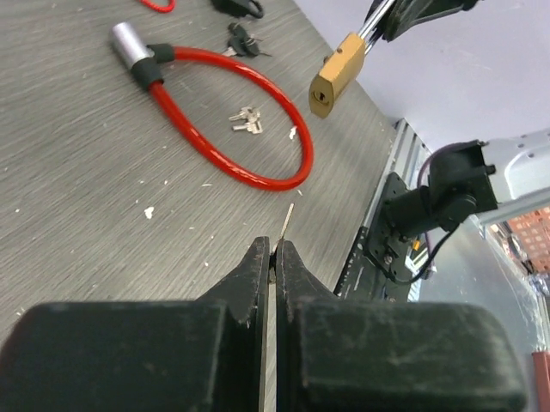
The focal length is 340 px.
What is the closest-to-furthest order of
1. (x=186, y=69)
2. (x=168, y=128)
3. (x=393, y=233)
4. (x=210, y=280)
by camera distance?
(x=210, y=280) < (x=168, y=128) < (x=186, y=69) < (x=393, y=233)

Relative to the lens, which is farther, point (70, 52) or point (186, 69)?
point (186, 69)

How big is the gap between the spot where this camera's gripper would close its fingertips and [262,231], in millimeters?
189

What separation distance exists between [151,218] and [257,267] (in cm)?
18.9

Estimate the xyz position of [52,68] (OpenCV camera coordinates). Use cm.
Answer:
(-17.8, -11.2, 26.6)

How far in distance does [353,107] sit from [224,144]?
0.319 meters

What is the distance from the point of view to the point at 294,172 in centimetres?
40.8

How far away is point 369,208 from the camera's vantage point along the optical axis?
0.485 metres

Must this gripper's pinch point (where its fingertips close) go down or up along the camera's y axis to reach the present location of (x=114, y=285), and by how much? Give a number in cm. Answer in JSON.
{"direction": "down", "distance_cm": 3.7}

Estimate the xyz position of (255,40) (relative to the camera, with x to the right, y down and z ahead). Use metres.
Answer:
(-0.027, -0.235, 0.471)

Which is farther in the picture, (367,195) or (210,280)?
(367,195)

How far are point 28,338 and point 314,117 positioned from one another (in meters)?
0.486

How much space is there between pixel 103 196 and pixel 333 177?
0.293 metres

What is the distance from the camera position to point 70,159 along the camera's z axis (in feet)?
0.810

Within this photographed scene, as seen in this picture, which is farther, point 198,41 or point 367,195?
point 367,195

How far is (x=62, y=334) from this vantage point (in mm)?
32

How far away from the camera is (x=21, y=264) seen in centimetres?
20.3

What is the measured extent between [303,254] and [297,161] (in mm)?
122

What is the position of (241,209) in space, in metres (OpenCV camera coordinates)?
(-0.033, 0.001, 0.332)

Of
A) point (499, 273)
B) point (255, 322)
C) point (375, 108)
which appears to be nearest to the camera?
point (255, 322)

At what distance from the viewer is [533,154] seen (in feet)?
1.182

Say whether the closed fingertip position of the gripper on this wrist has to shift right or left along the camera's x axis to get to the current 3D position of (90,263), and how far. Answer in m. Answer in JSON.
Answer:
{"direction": "left", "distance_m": 0.124}

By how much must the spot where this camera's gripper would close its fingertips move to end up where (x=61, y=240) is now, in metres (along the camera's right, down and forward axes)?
(-0.140, 0.005, 0.073)

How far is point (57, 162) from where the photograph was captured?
240 millimetres

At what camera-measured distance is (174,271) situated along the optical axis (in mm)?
264

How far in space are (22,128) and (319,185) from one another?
306mm

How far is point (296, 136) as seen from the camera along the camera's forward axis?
0.440 meters
